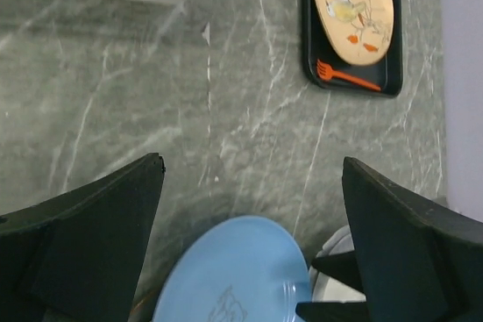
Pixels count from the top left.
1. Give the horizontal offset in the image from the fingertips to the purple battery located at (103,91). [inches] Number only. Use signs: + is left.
no purple battery in this image
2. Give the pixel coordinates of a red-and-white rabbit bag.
not visible
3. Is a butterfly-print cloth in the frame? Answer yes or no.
no
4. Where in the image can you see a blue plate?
(237,287)
